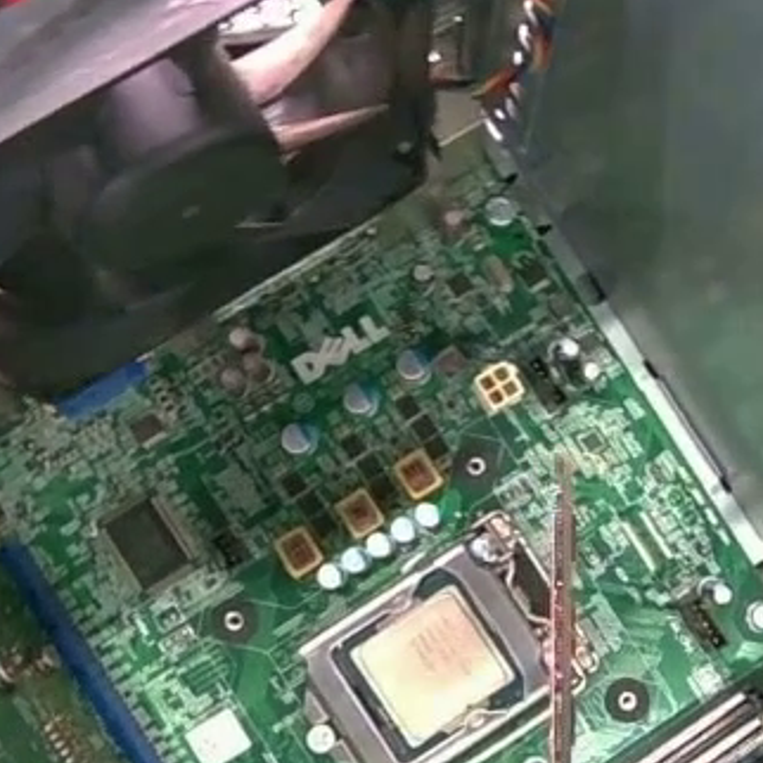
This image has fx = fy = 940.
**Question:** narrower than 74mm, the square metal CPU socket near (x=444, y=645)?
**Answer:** yep

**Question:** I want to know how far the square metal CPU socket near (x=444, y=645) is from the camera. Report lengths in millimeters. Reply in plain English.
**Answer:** The scene depth at the square metal CPU socket near (x=444, y=645) is 244mm.

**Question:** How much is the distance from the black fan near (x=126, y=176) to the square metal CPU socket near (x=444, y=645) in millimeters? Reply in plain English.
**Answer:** The direct distance between the black fan near (x=126, y=176) and the square metal CPU socket near (x=444, y=645) works out to 143mm.

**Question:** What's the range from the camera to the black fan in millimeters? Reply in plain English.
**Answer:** The distance from the camera to the black fan is 139mm.

